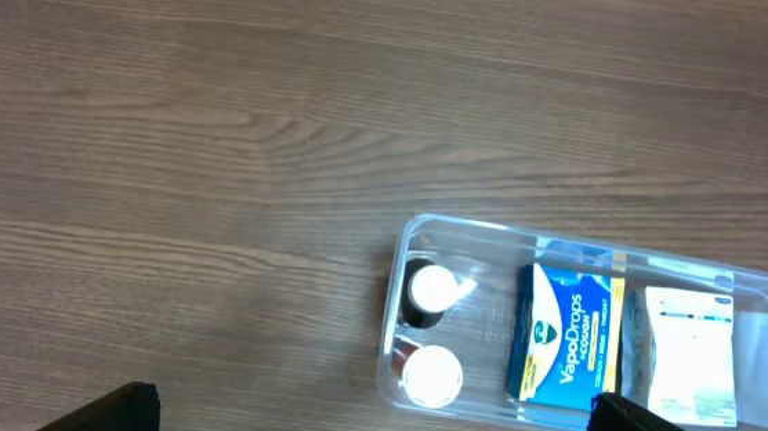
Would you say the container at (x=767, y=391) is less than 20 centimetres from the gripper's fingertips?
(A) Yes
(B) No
(B)
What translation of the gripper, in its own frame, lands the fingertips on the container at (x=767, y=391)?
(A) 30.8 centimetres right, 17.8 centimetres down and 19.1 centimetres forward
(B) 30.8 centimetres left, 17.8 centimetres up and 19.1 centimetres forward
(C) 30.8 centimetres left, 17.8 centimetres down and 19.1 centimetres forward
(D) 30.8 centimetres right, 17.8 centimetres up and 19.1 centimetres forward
(A)
